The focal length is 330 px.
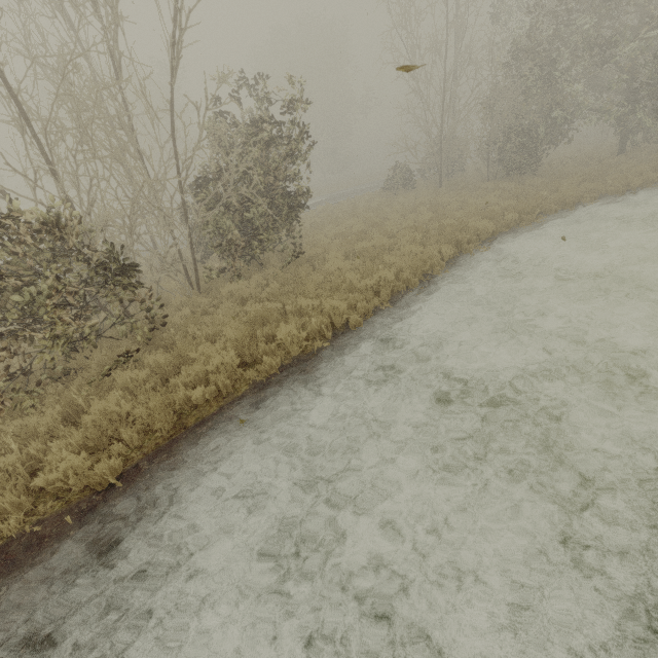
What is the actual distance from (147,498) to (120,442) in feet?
3.71

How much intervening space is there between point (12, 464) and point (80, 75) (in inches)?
305

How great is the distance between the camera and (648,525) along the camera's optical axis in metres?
3.27

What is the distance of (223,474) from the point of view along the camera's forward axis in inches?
173

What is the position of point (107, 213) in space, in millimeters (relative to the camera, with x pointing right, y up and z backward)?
(-3943, 2059, -5855)

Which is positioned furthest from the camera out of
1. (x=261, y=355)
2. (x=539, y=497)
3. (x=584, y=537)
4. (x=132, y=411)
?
(x=261, y=355)

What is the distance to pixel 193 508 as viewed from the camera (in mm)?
4016

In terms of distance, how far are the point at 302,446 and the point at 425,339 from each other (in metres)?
3.26

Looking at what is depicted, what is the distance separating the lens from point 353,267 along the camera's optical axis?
990 cm

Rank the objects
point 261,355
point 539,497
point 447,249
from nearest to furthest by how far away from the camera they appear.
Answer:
point 539,497
point 261,355
point 447,249

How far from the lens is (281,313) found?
27.3ft

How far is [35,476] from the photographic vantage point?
4.84m

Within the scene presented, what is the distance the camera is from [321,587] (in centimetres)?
317

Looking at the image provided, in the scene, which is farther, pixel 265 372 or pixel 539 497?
pixel 265 372

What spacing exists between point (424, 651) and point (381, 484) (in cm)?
151

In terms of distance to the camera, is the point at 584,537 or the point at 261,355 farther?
the point at 261,355

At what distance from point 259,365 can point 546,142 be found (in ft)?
65.8

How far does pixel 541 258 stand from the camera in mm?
9117

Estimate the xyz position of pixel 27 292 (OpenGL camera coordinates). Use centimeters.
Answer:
(-494, 60, -538)

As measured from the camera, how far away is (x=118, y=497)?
167 inches

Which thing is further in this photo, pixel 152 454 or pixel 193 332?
pixel 193 332

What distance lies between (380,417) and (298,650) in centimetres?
274

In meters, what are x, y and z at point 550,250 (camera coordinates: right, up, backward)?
(6.42, 2.28, -9.53)
